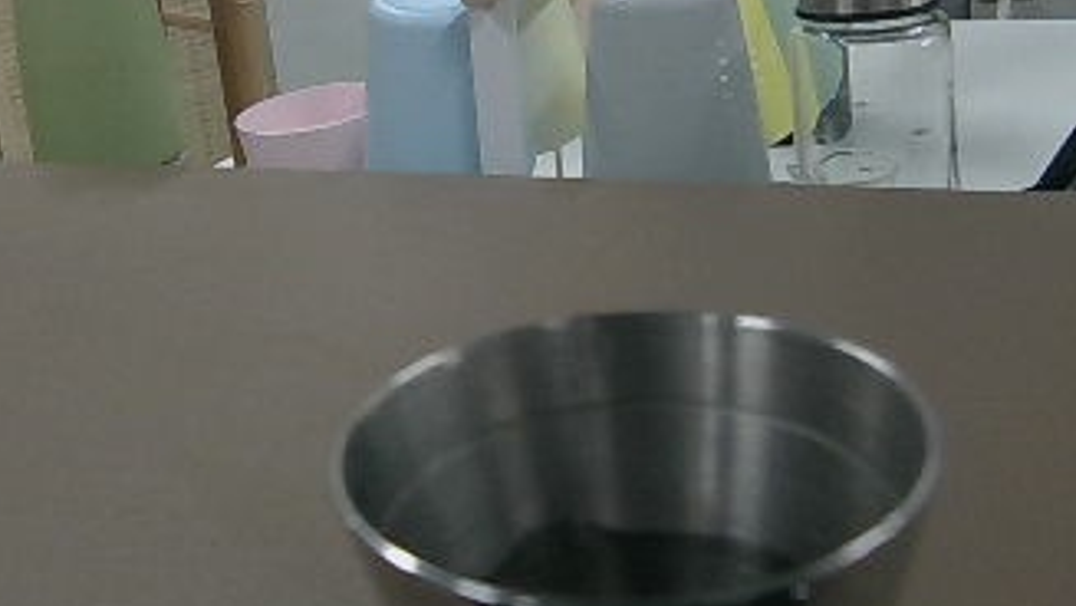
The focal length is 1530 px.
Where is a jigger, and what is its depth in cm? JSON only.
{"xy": [640, 525], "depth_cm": 14.8}
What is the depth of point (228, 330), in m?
0.454
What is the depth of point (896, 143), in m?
0.557
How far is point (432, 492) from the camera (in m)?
0.143
